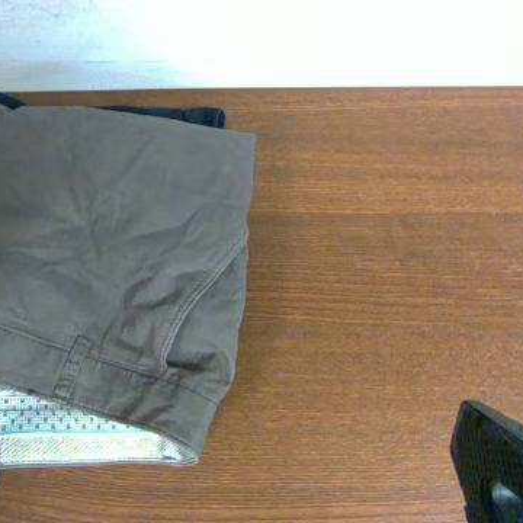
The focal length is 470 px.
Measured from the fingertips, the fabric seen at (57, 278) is 28 centimeters away.
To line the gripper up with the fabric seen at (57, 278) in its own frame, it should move 12 centimeters to the left and 9 centimeters down.
